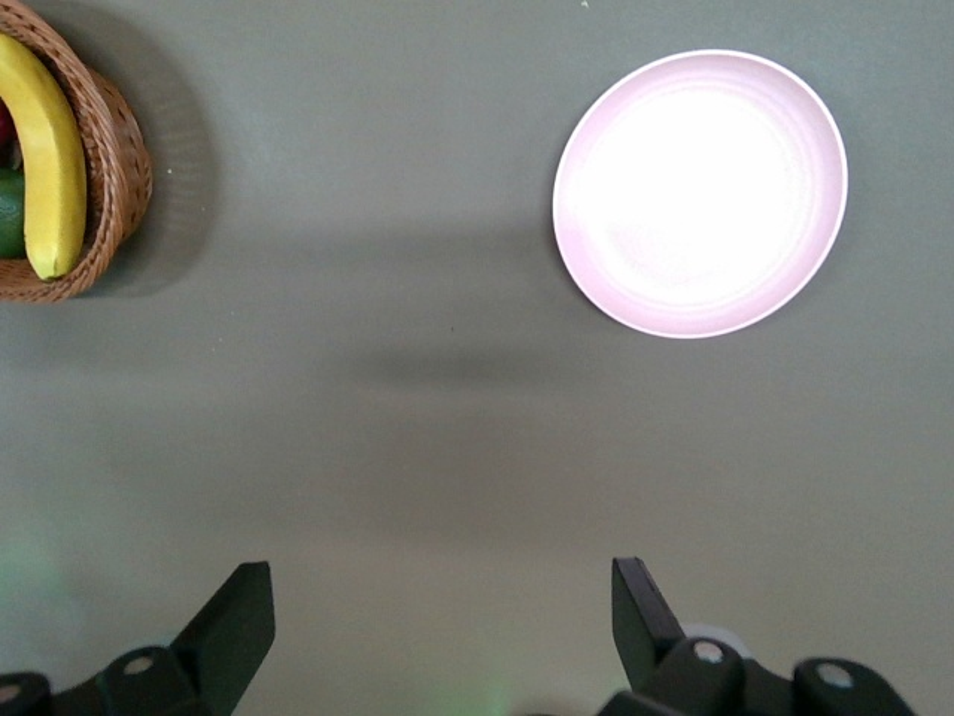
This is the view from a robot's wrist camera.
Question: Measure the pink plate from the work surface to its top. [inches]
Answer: 0.6 inches.

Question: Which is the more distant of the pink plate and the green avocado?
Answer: The green avocado.

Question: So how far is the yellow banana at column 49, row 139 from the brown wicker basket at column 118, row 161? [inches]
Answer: 3.0 inches.

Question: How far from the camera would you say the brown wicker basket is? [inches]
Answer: 17.4 inches.

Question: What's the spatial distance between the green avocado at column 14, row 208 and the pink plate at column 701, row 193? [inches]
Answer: 22.1 inches.

